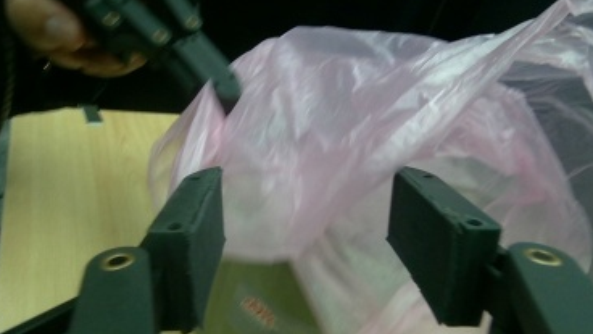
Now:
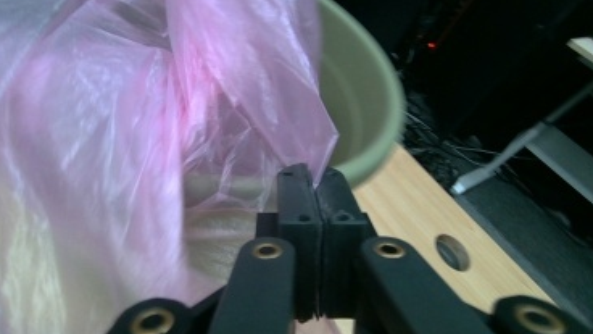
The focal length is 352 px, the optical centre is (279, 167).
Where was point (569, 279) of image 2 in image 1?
out of view
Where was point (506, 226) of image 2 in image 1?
out of view
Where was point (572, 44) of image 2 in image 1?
out of view
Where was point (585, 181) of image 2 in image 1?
out of view
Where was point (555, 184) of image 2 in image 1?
out of view
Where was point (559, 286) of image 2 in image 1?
out of view
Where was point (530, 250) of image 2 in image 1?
out of view
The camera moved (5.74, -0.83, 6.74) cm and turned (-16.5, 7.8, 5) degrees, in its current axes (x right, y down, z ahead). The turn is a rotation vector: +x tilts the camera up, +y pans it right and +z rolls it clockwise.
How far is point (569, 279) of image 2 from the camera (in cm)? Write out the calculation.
Match in image 1: out of view, so can't triangulate
Depth by eye: about 150.5 cm
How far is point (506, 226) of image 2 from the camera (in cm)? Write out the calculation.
Match in image 1: out of view, so can't triangulate
Depth by eye: about 159.6 cm
